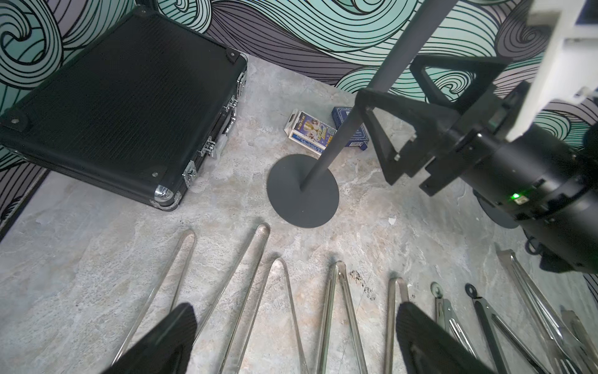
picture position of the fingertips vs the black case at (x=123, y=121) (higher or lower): Lower
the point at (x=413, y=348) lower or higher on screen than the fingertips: Lower
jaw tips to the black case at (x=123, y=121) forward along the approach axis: 0.245 meters
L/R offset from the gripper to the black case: 0.244 meters left
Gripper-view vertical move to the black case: Up
